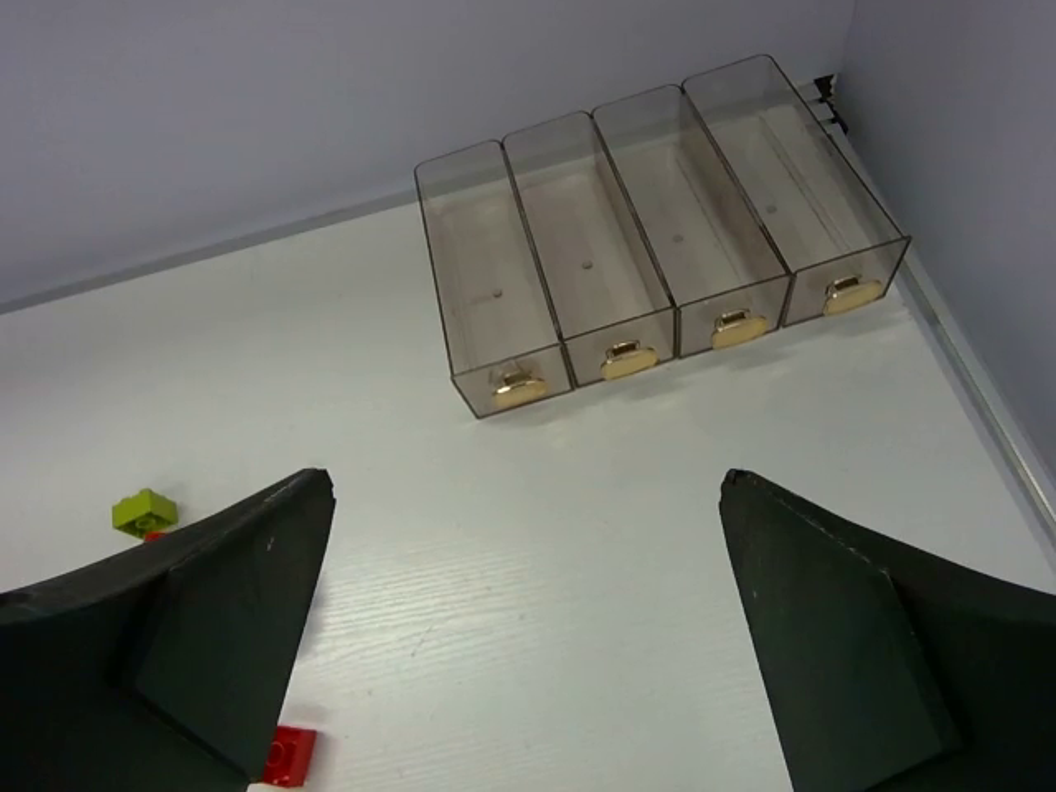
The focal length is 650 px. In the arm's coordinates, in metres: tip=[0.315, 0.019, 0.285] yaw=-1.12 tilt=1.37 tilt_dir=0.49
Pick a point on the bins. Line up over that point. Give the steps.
Bins: pixel (662, 246)
Where the gripper would land: (621, 653)
Gap right in the picture ≈ 0.054 m
Gap up in the picture ≈ 0.314 m
Picture right, in the arm's axes = (cos(yaw), sin(yaw)) = (cos(-1.12), sin(-1.12)) = (0.436, -0.900)
Picture up, in the arm's axes = (-sin(yaw), cos(yaw)) = (0.900, 0.436)
Move = gap right * picture right + gap up * picture up = 0.054 * (0.436, -0.900) + 0.314 * (0.900, 0.436) = (0.306, 0.088) m
Goal = tip + move = (0.315, 0.019) + (0.306, 0.088) = (0.621, 0.107) m
Distance to move = sqrt(0.306^2 + 0.088^2) = 0.318 m
Already lined up (within 0.02 m)? 0.318 >= 0.02, so no
